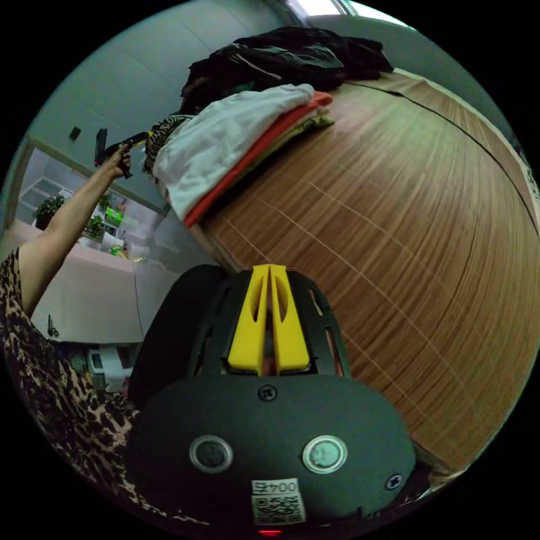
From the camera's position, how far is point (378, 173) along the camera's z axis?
0.779ft

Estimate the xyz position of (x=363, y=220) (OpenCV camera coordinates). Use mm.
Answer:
(158, -95, 236)

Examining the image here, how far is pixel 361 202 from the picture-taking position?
0.795 feet

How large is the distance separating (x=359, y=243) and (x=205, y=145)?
0.423 m

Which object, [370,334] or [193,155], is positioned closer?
[370,334]

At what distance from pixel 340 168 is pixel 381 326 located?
1.023ft

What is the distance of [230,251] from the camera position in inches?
12.66

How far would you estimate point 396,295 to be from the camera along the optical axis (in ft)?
0.639

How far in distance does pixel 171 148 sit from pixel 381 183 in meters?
0.558

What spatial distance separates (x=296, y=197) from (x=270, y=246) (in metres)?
0.115

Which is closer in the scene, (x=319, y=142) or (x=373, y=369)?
(x=373, y=369)

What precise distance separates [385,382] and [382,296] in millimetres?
135

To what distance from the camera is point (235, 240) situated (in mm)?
323

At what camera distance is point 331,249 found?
249 mm

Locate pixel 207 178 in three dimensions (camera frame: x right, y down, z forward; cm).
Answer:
(-15.3, -23.0, 31.3)

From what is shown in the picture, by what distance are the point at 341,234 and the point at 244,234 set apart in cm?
18.9

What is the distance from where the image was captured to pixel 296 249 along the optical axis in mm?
271

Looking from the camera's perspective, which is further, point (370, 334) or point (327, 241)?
point (327, 241)

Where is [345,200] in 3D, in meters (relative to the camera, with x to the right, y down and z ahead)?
(0.136, -0.139, 0.255)

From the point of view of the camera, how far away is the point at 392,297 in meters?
0.197

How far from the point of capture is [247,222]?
322 mm
